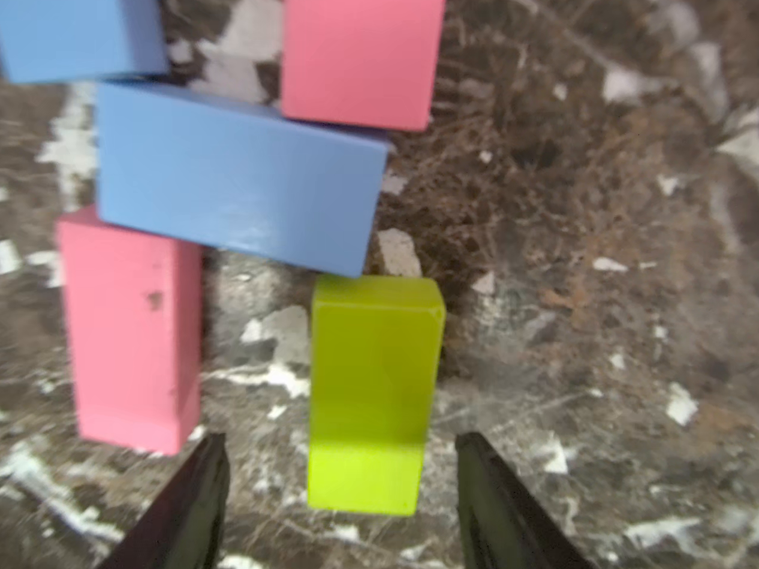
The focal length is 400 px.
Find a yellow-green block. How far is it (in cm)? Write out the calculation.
Pixel: (370, 396)
Opposite edges: (363, 513), (381, 276)
Span in pixels = √((381 - 363)² + (513 - 276)²) = 238 px
Real span ≈ 6.2 cm
Depth = focal length · real span / span in pixels = 400 · 6.2 / 238 = 10.4 cm
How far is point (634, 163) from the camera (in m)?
0.090
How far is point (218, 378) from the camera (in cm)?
12.0
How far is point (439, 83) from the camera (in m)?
0.089
